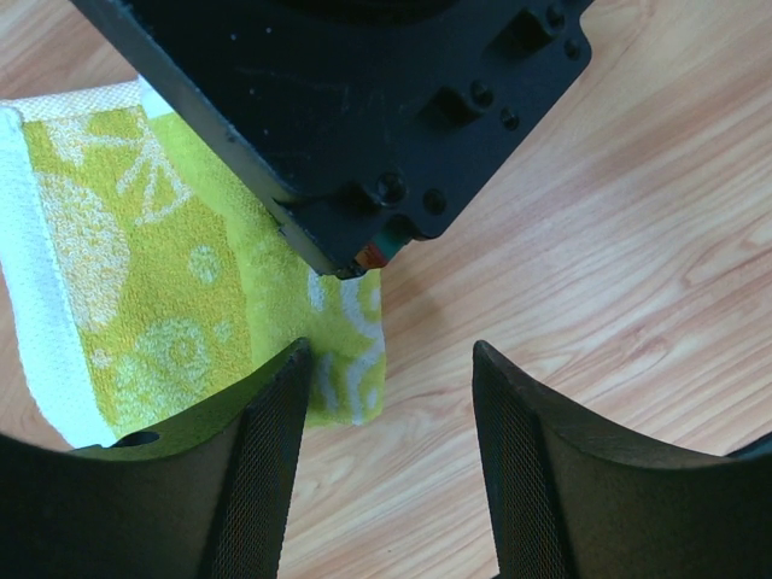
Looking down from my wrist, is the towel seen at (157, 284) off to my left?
Yes
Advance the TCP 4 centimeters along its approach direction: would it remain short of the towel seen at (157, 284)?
No
